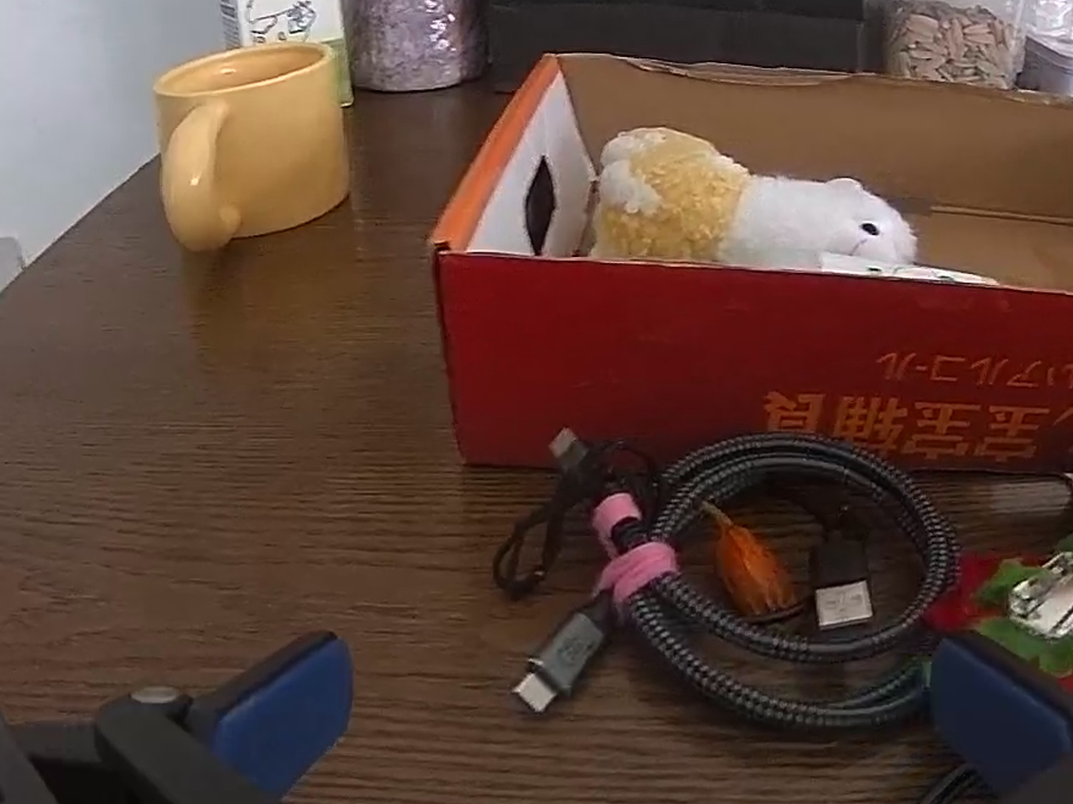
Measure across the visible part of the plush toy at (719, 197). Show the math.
Actual size ≈ 11.1 cm
Endpoints: (598, 190), (892, 208)
Apparent size = √((892 − 598)² + (208 − 190)²) = 295 px
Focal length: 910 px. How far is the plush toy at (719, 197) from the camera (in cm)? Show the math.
Distance = focal length × actual size / apparent size = 910 × 11.1 / 295 = 34.2 cm
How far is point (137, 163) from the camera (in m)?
0.750
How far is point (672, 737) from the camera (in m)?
0.198
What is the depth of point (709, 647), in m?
0.218
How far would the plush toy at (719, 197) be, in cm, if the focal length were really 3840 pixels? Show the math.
Distance = focal length × actual size / apparent size = 3840 × 11.1 / 295 = 144.5 cm
